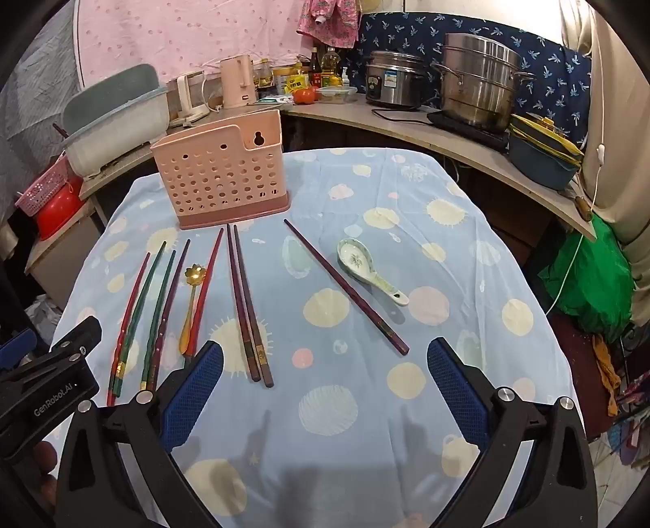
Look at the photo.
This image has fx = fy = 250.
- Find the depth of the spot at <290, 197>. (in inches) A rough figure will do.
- 16 inches
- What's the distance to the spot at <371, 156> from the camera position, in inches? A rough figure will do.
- 18 inches
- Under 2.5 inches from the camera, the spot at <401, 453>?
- no
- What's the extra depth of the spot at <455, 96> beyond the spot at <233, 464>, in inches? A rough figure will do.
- 17 inches
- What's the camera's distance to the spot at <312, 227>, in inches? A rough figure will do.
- 13 inches
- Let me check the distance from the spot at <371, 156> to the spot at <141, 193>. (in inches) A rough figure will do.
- 20 inches
